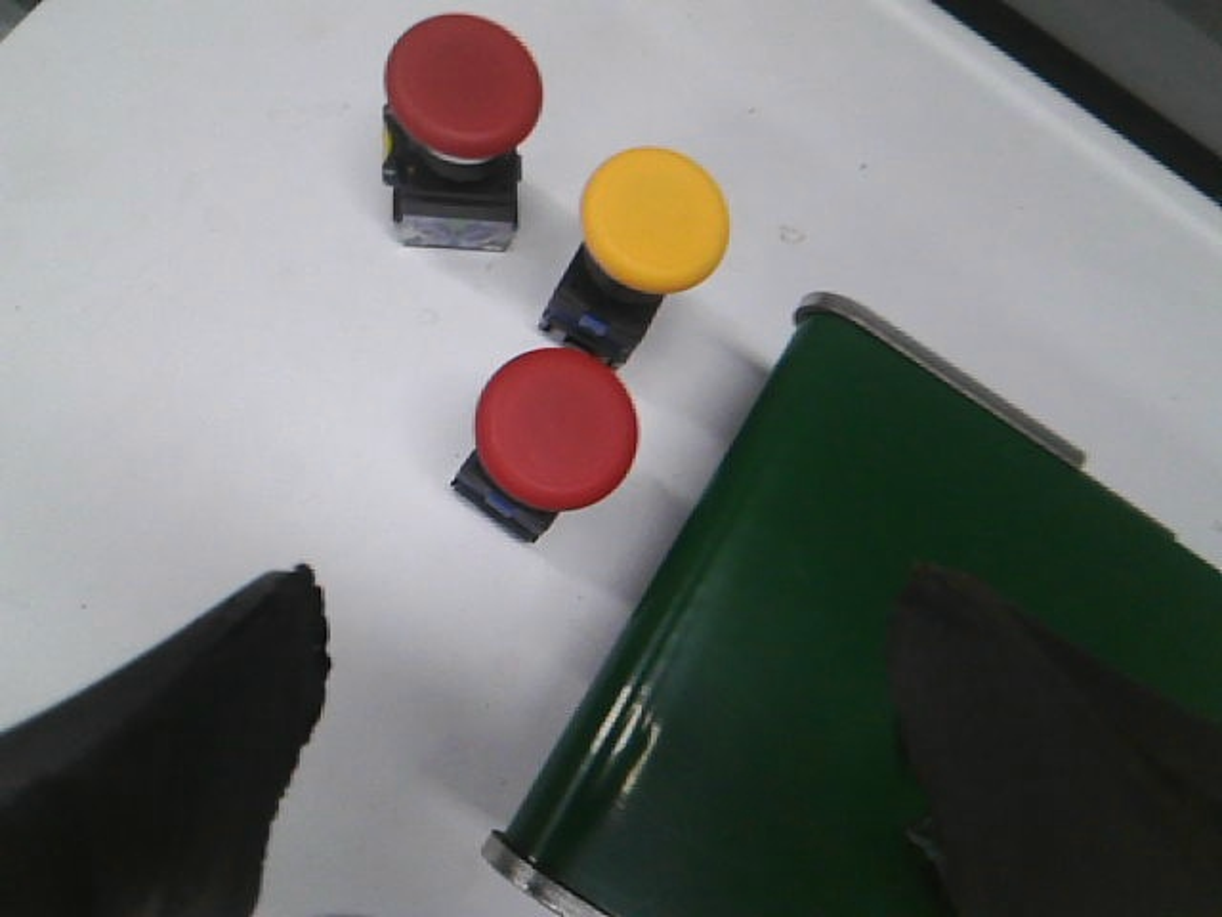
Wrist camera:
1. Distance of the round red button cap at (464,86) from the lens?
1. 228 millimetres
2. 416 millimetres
1.
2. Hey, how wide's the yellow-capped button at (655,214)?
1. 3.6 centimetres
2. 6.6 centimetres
1.
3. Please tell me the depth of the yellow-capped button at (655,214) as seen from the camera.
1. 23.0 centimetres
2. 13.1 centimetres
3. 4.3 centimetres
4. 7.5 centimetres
1.
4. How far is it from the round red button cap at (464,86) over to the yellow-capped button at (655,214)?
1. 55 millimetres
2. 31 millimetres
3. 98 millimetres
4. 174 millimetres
1.
